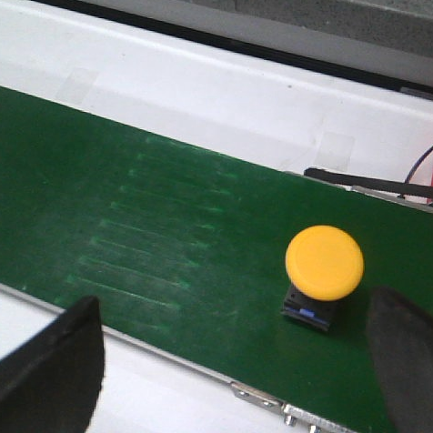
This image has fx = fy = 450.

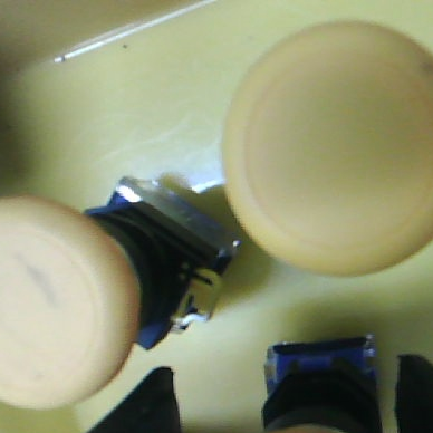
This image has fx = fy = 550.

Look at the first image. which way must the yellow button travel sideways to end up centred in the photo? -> Left.
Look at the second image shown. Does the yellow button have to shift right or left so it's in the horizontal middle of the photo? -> Left.
